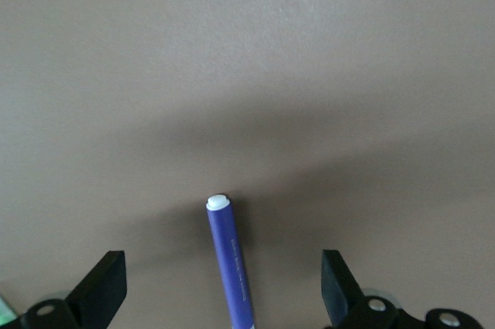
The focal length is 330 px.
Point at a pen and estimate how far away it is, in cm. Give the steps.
Location: (231, 265)
Edge pixels: (219, 267), (243, 262)
Span in the image = √((243 - 219)² + (267 - 262)²) = 25 px
Physical span ≈ 1.6 cm
Distance = focal length × physical span / span in the image = 330 × 1.6 / 25 = 21.1 cm
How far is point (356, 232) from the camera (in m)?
0.21
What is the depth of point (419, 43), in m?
0.19
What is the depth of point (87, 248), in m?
0.22
